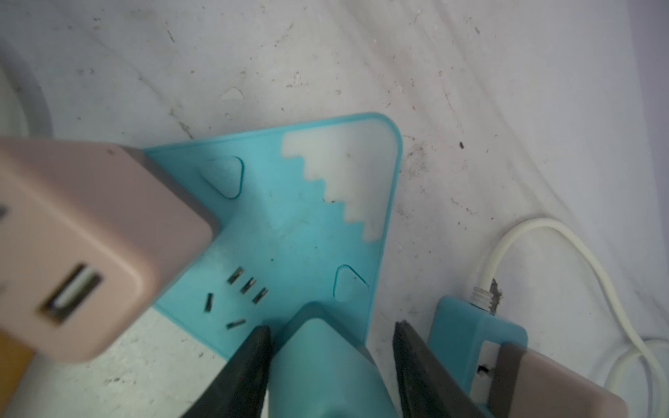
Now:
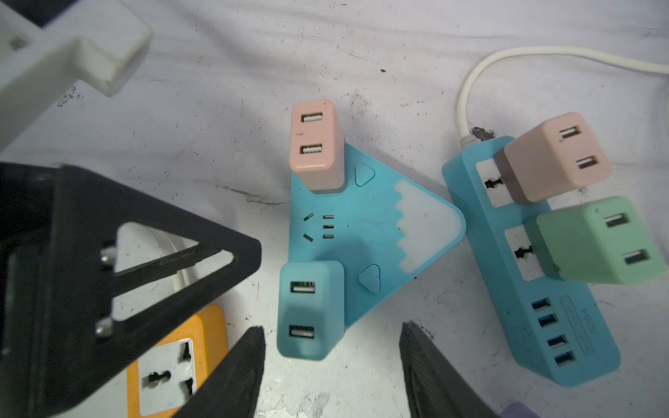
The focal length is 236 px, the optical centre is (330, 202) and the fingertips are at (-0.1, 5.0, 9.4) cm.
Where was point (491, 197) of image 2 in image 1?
[473, 386]
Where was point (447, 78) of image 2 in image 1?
[504, 208]
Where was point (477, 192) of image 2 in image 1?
[466, 373]
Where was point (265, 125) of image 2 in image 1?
[298, 87]
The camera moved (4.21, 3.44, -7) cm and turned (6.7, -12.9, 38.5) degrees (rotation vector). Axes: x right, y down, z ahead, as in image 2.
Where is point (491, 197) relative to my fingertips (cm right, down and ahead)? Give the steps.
In image 1: (473, 386)
Lens distortion: small
Corrected for the turn = (473, 386) rotated by (-6.7, 12.9, -38.5) degrees = (711, 286)
Shift in x = 711 − 491 = 220 px
Pixels from centre = 711 − 330 = 381 px
Depth = (focal length × move right − pixels from centre × move ahead) ÷ shift = (236 × 4.21 − 381 × (-7)) ÷ 220 = (993.56 − (-2667)) ÷ 220 = 3660.56 ÷ 220 = 16.6 cm
Right of the camera = (x − centre x) × depth ÷ focal length = (491 − 330) × 16.6 ÷ 236 = 11.3 cm
Down from the camera = (y − centre y) × depth ÷ focal length = (197 − 202) × 16.6 ÷ 236 = -0.4 cm
Offset = (right, down, depth) − fingertips = (11.3, -0.4, 16.6) − (-0.1, 5.0, 9.4) = (11.4, -5.4, 7.2) cm
Would the fingertips close on that exact spot? no
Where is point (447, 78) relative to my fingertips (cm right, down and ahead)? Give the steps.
In image 1: (504, 208)
Lens distortion: small
Corrected for the turn = (504, 208) rotated by (-6.7, 12.9, -38.5) degrees = (560, 87)
Shift in x = 560 − 447 = 113 px
Pixels from centre = 560 − 330 = 230 px
Depth = (focal length × move right − pixels from centre × move ahead) ÷ shift = (236 × 4.21 − 230 × (-7)) ÷ 113 = (993.56 − (-1610)) ÷ 113 = 2603.56 ÷ 113 = 23.0 cm
Right of the camera ≈ 11.4 cm
Down from the camera ≈ -11.3 cm
Offset = (right, down, depth) − fingertips = (11.4, -11.3, 23.0) − (-0.1, 5.0, 9.4) = (11.5, -16.3, 13.6) cm
Would the fingertips close on that exact spot? no
